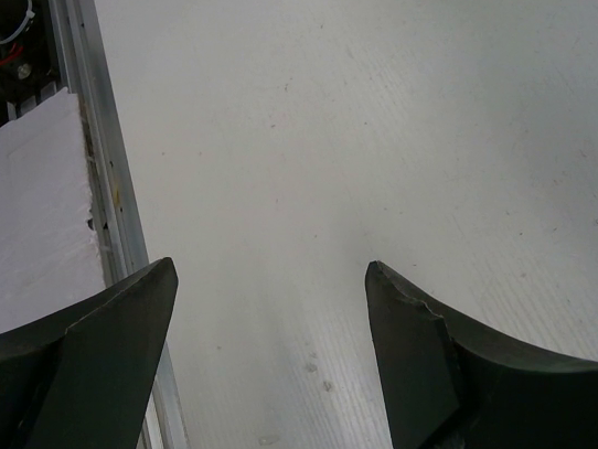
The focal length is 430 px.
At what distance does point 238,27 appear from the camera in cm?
37.2

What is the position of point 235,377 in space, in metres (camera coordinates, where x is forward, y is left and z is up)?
(0.288, 0.043, -0.103)

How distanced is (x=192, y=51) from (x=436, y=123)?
0.229 metres

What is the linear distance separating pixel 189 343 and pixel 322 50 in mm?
242

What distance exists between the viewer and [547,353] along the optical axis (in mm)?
77

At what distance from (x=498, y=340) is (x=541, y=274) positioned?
183 mm

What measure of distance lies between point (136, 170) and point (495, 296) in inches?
11.60

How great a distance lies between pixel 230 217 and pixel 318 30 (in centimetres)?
16.4

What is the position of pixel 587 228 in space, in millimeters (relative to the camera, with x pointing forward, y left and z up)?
(238, -158, -2)

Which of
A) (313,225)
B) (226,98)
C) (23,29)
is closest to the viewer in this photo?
(313,225)

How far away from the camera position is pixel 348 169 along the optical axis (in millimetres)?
299

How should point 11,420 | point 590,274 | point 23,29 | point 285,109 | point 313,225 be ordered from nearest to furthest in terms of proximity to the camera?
point 11,420 < point 590,274 < point 313,225 < point 285,109 < point 23,29

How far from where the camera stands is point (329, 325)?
0.275 metres

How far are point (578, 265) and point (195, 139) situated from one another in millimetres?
281

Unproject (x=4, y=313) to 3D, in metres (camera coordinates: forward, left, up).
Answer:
(0.383, 0.268, -0.081)

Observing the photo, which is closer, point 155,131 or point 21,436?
point 21,436

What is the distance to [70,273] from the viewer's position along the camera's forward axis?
36.4cm

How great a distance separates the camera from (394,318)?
11.5 cm

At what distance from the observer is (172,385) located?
307 millimetres

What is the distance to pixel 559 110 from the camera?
0.259 meters

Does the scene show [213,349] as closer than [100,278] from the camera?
Yes

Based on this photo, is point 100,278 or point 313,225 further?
point 100,278

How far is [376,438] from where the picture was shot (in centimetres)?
24.8
